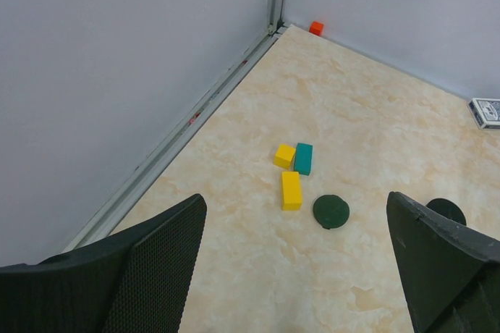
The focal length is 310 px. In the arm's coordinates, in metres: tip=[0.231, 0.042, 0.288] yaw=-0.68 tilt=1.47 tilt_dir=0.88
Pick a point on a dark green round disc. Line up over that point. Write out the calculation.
Dark green round disc: at (330, 208)
Going straight down, the gripper lands at: (257, 304)
Offset right in the image ≈ 0.093 m
Offset up in the image ≈ 0.129 m
Image right, in the arm's axes = (cos(yaw), sin(yaw)) = (cos(-0.68), sin(-0.68)) = (0.778, -0.629)
Image up, in the arm's axes = (-sin(yaw), cos(yaw)) = (0.629, 0.778)
Move = offset right × image right + offset up × image up = 0.093 × (0.778, -0.629) + 0.129 × (0.629, 0.778) = (0.153, 0.042) m
New position = tip + move = (0.231, 0.042) + (0.153, 0.042) = (0.384, 0.084) m
Length of the move = √(0.153² + 0.042²) = 0.159 m
Lined up already (within 0.02 m)? 0.159 ≥ 0.02, so no
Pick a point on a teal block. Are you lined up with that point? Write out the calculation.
Teal block: at (302, 166)
Going straight down, the gripper lands at: (257, 304)
Offset right in the image ≈ 0.052 m
Offset up in the image ≈ 0.191 m
Image right, in the arm's axes = (cos(yaw), sin(yaw)) = (cos(-0.68), sin(-0.68)) = (0.778, -0.629)
Image up, in the arm's axes = (-sin(yaw), cos(yaw)) = (0.629, 0.778)
Move = offset right × image right + offset up × image up = 0.052 × (0.778, -0.629) + 0.191 × (0.629, 0.778) = (0.161, 0.116) m
New position = tip + move = (0.231, 0.042) + (0.161, 0.116) = (0.392, 0.158) m
Length of the move = √(0.161² + 0.116²) = 0.198 m
Lined up (within 0.02 m)? 0.198 ≥ 0.02, so no
